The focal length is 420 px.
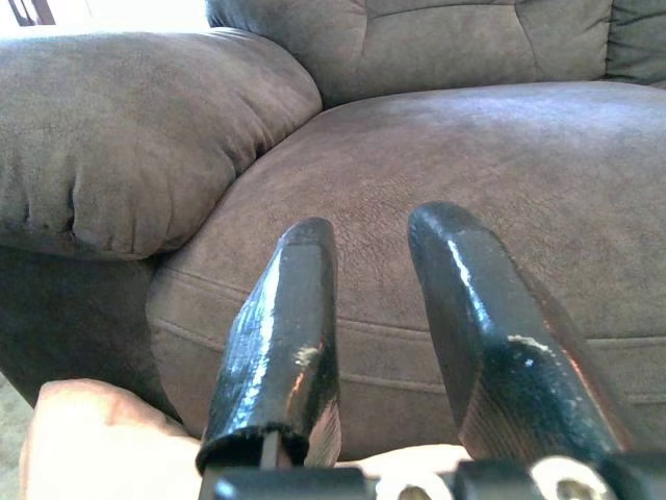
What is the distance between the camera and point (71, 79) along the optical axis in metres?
0.282

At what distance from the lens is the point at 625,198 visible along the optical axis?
27.6 centimetres

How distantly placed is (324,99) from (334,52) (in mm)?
74

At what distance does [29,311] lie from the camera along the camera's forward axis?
13.66 inches

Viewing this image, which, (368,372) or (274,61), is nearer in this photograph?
(368,372)

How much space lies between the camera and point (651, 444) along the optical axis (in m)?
0.056

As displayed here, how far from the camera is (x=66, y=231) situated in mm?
256

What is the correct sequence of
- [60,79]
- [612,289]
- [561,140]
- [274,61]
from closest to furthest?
[612,289], [60,79], [561,140], [274,61]

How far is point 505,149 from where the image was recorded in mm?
334

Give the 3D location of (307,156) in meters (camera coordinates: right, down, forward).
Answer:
(-0.021, -0.076, 0.388)

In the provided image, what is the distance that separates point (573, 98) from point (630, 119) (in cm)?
9.0

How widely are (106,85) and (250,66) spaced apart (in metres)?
0.257

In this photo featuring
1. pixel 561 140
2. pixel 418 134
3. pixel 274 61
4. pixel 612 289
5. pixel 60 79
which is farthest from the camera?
pixel 274 61

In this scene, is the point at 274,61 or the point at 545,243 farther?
the point at 274,61

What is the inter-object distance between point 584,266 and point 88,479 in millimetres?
365

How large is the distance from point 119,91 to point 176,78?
0.071 m

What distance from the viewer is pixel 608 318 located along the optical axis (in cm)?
24.6

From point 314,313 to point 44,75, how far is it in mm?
306

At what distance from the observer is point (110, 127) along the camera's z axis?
0.897 feet

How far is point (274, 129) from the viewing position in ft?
1.575

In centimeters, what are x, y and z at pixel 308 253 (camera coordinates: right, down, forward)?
(-0.4, 0.3, 7.4)

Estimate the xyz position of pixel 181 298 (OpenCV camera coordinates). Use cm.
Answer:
(-10.7, 4.3, 29.9)

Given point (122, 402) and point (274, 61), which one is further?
point (274, 61)
